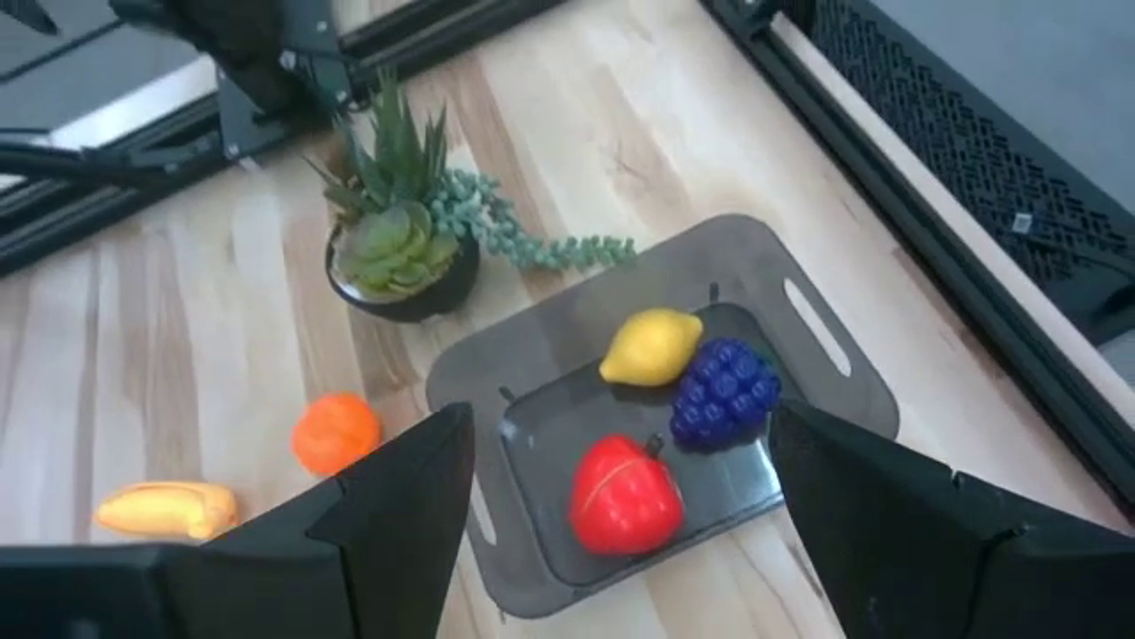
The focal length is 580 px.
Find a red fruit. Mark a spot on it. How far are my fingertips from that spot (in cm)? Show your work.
Where the fingertips would meet: at (625, 421), depth: about 10.9 cm
Red fruit: at (625, 496), depth: about 27.9 cm
Ahead = object depth - fingertip depth = 27.9 - 10.9 = 17.0 cm
Right of the fingertips: about 1.6 cm
Down from the fingertips: about 6.5 cm
Total distance = sqrt(ahead^2 + right^2 + down^2) = sqrt(17.0^2 + 1.6^2 + 6.5^2) = 18.3 cm
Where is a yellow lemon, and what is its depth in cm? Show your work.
Position in the image: (657, 338)
Edges: (634, 383), (672, 311)
Apparent size = sqrt((672 - 634)^2 + (383 - 311)^2) = 81 px
Physical size: about 4.6 cm
Distance = focal length * physical size / apparent size = 580 * 4.6 / 81 = 32.9 cm
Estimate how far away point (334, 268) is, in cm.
37.3
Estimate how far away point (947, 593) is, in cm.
6.3
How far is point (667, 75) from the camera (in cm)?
45.8
